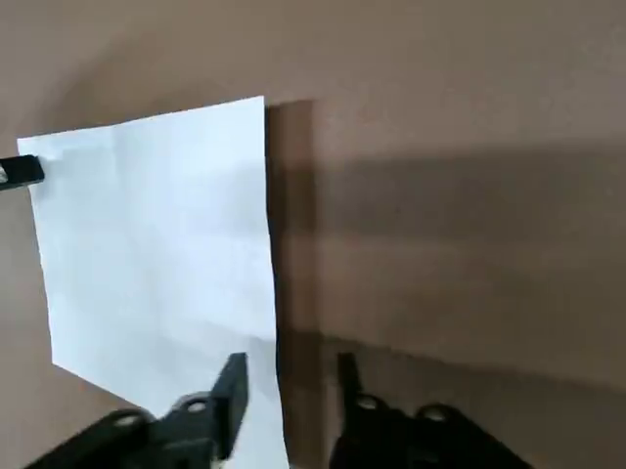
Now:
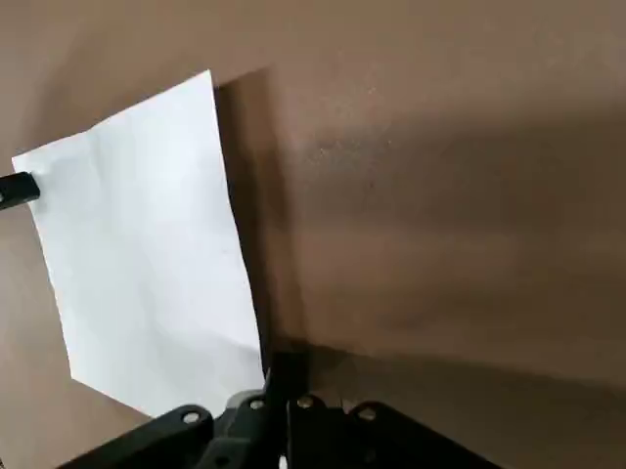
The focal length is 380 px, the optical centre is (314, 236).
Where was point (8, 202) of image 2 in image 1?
[10, 184]
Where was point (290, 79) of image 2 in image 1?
[332, 112]
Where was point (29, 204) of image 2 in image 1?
[30, 187]
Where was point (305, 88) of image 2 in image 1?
[346, 121]
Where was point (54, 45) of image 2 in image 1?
[88, 42]
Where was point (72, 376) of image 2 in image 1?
[53, 361]
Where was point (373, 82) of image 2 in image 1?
[406, 126]
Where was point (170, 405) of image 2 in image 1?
[166, 390]
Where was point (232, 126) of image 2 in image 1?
[271, 143]
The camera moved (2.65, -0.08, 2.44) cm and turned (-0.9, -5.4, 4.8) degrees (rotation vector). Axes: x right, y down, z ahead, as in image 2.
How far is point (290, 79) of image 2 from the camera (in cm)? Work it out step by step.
In image 1: (332, 112)
Lens distortion: small
With the camera's turn undone = (332, 112) rotated by (0.9, 5.4, -4.8) degrees = (357, 102)
Parallax in x = 357 − 290 = 67 px
Pixels from centre = 357 − 314 = 43 px
Depth = (focal length × move right − pixels from centre × move ahead) ÷ parallax = (380 × 2.65 − 43 × 2.44) ÷ 67 = (1007 − 104.92) ÷ 67 = 902.08 ÷ 67 = 13.5 cm
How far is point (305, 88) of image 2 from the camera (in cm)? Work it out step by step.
In image 1: (346, 121)
Lens distortion: small
With the camera's turn undone = (346, 121) rotated by (0.9, 5.4, -4.8) degrees = (372, 109)
Parallax in x = 372 − 305 = 67 px
Pixels from centre = 372 − 314 = 58 px
Depth = (focal length × move right − pixels from centre × move ahead) ÷ parallax = (380 × 2.65 − 58 × 2.44) ÷ 67 = (1007 − 141.52) ÷ 67 = 865.48 ÷ 67 = 12.9 cm
